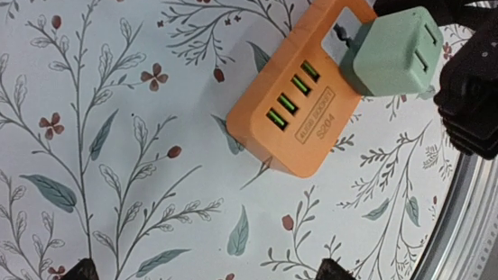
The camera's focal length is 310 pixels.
Is the pale green USB adapter positioned on the right or on the left of the orange power strip, as seen in the image?
(1) right (2) left
1
In the direction the gripper is pointing, would moving 14 cm take the fingertips beyond the orange power strip?
(1) No (2) Yes
2
Would the fingertips overshoot the pale green USB adapter if the gripper advanced 4.3 cm?
(1) Yes (2) No
2
To bring the orange power strip over to the pale green USB adapter, does the robot need to move it down or up in the image?
(1) down (2) up
2
